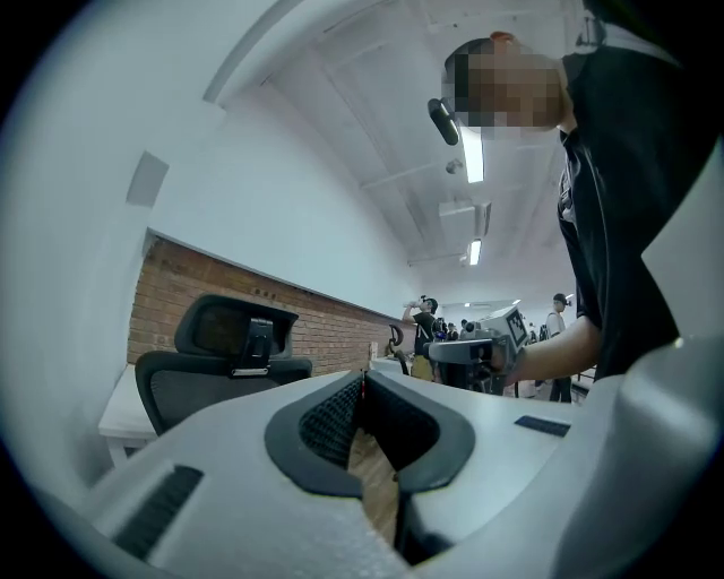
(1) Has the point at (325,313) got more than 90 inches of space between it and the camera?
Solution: no
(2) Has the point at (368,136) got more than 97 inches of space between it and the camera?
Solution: no
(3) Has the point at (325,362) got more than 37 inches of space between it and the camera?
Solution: yes
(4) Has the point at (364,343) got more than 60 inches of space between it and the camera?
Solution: yes
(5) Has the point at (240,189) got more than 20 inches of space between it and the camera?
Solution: yes
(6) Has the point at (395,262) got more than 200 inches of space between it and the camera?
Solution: no
